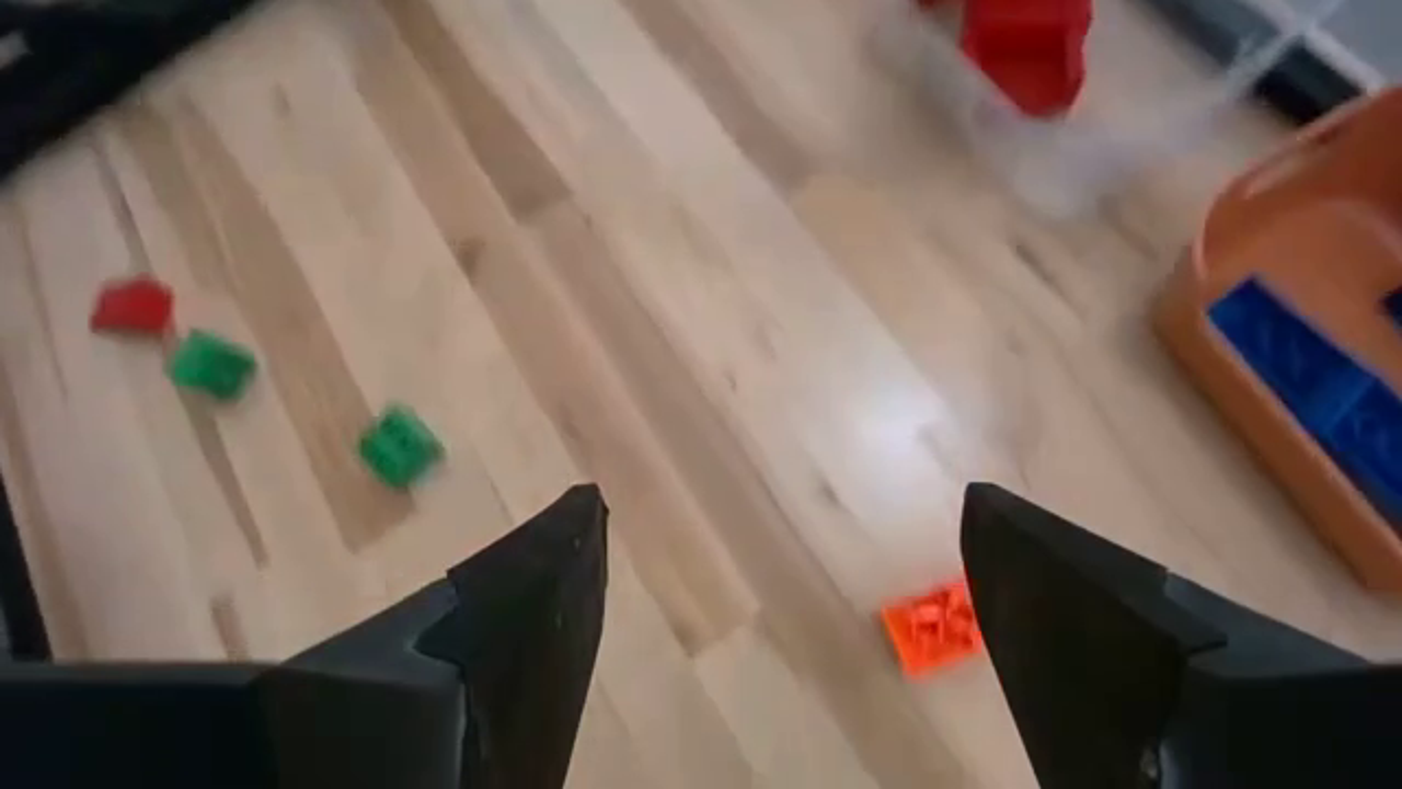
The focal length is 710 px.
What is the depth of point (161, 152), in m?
0.496
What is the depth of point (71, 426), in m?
0.448
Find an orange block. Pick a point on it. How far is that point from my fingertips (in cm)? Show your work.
Where the fingertips would meet: pixel (780, 522), depth ≈ 10.9 cm
Orange block: pixel (940, 627), depth ≈ 30.5 cm
Forward = object depth - fingertip depth = 30.5 - 10.9 = 19.6 cm
Right of the fingertips ≈ 8.9 cm
Down from the fingertips ≈ 7.9 cm
Distance = √(forward² + right² + down²) = √(19.6² + 8.9² + 7.9²) = 22.9 cm
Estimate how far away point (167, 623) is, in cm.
39.9
